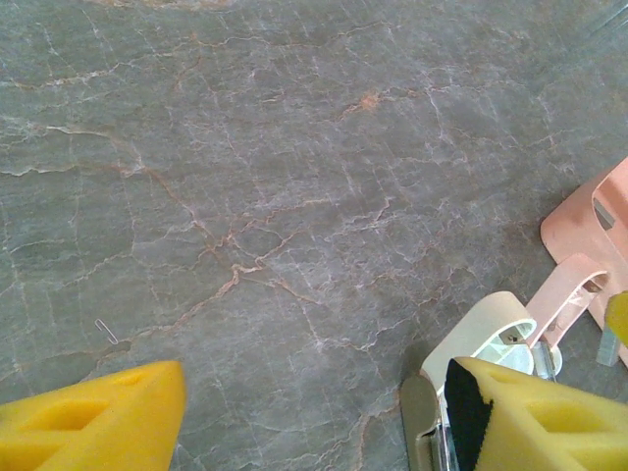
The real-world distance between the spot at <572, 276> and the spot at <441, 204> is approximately 0.09 meters.
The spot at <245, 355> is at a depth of 0.17 meters.
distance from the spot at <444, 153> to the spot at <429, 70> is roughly 0.08 meters
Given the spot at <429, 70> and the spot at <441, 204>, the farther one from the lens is the spot at <429, 70>.
